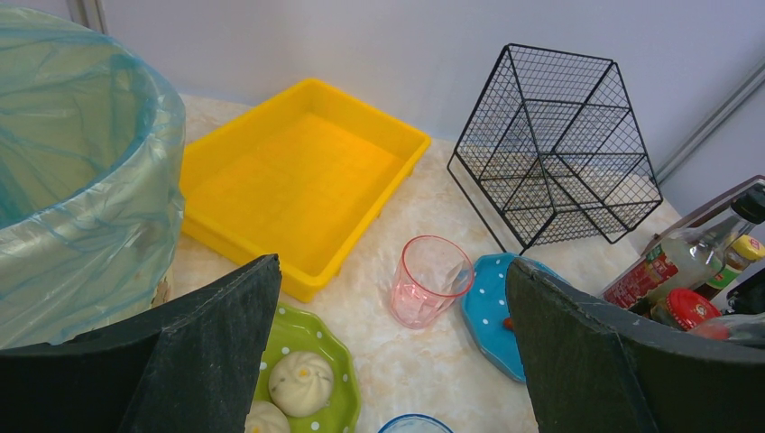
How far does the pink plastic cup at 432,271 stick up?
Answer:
About 0.092 m
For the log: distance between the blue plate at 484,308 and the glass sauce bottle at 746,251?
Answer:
About 0.306 m
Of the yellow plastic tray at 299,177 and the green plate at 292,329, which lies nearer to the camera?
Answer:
The green plate
